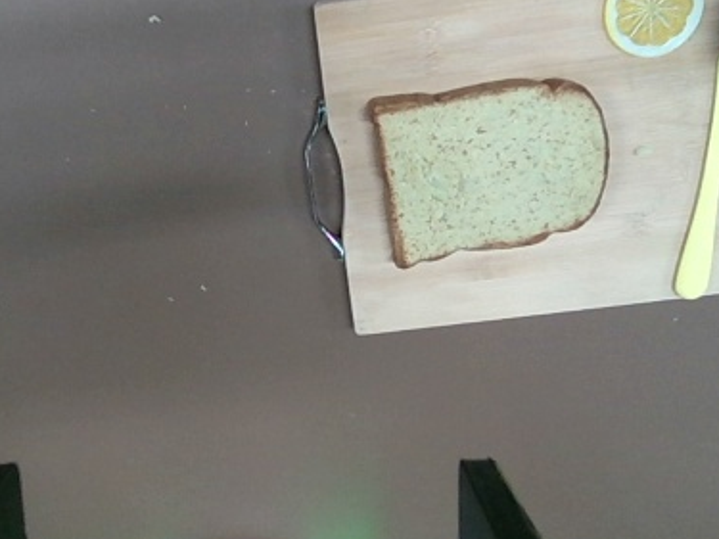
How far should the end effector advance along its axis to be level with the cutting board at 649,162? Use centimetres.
33.3 centimetres
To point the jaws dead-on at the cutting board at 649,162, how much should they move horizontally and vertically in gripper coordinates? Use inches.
Right 9.9 inches, up 1.9 inches
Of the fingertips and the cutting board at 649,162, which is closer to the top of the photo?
The cutting board at 649,162
